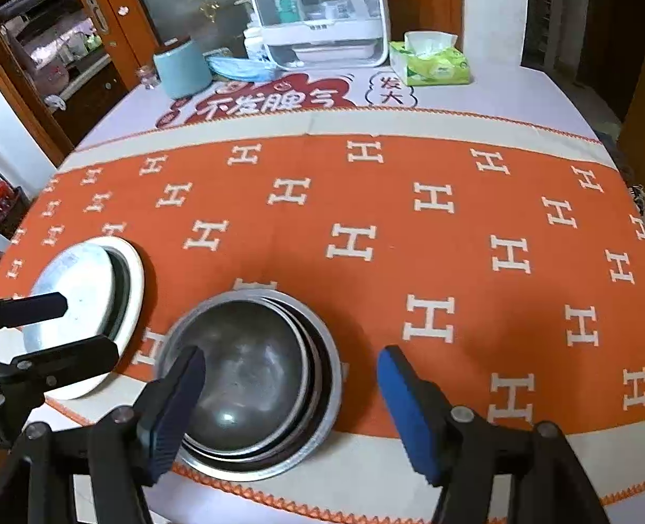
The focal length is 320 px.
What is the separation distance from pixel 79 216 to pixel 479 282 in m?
0.60

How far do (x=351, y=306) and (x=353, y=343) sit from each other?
0.121ft

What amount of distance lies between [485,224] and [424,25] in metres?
0.55

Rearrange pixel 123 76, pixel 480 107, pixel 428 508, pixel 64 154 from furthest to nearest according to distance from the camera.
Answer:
pixel 64 154 → pixel 123 76 → pixel 480 107 → pixel 428 508

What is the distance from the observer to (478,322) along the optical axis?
269mm

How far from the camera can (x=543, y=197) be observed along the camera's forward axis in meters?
0.34

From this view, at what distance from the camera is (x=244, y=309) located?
21.8cm

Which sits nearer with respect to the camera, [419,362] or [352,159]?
[419,362]

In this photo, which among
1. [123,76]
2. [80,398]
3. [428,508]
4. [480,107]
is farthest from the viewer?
[123,76]

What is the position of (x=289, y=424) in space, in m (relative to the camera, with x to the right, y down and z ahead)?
(-0.019, 0.099, 0.175)

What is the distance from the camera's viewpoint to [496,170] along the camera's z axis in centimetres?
36.8

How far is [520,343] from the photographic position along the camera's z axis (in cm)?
25.0

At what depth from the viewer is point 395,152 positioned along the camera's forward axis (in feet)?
1.32

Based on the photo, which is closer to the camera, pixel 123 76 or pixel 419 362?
pixel 419 362

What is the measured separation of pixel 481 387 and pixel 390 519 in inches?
5.21

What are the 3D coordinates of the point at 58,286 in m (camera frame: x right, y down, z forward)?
(-0.362, 0.034, 0.330)

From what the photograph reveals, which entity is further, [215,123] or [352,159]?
[215,123]

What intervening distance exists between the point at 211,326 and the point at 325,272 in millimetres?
135

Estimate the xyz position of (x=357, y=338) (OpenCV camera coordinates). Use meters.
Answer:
(0.032, 0.068, 0.277)

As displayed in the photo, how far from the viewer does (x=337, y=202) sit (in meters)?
0.37

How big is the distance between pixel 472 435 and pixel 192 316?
0.692 ft

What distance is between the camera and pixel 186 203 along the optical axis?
1.321 feet

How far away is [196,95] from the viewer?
606 millimetres
